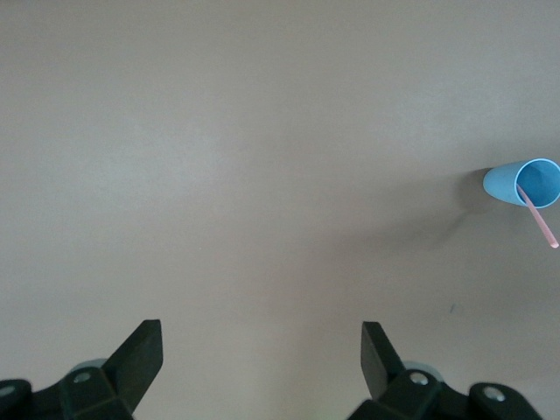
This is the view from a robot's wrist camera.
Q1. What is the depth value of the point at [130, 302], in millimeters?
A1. 642 millimeters.

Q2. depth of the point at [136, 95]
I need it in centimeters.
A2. 59.7 centimeters.

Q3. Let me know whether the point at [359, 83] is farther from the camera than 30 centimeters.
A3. Yes.

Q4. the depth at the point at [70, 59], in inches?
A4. 23.2 inches.

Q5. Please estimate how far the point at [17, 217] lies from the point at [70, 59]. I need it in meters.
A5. 0.302 meters.

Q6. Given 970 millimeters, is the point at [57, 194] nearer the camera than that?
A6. Yes.

